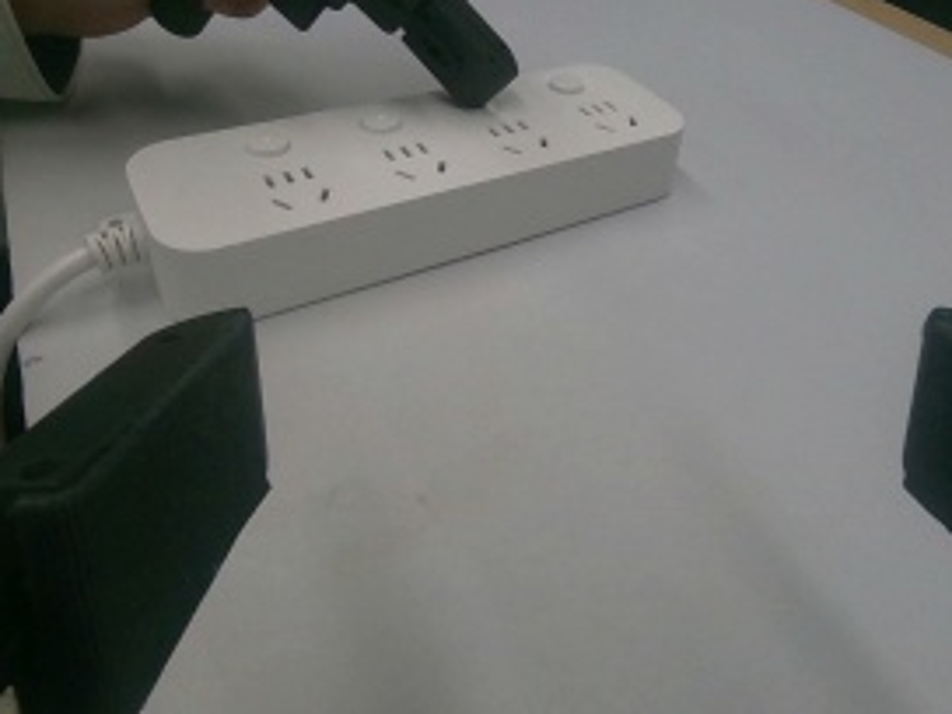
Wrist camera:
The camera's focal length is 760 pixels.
> Would shifting the power strip to the right, in the camera's view, reduce its clearance from the round button at 568,85?
yes
> If the robot kept only the left half of the image, would the power strip still be visible?
yes
> Compared with the power strip, does the round button at 568,85 have more room between it and the photo's bottom edge?
yes
> A scanner reads this picture one horizontal line at a time, beginning with the top line. Which of the round button at 568,85 or the power strip does it reach first?
the round button
